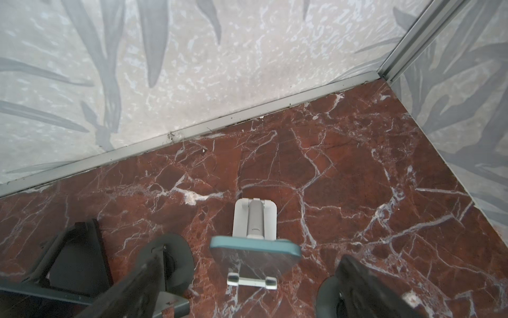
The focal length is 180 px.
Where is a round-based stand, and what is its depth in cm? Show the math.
Location: (172, 244)
Endpoints: (149, 242), (192, 279)
Apparent span = √((192 − 149)² + (279 − 242)²) = 57 px
Physical span ≈ 8.4 cm
Depth = focal length × physical span / apparent span = 180 × 8.4 / 57 = 26.5 cm
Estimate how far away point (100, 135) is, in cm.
31.0
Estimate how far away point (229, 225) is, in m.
0.281
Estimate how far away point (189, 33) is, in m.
0.220
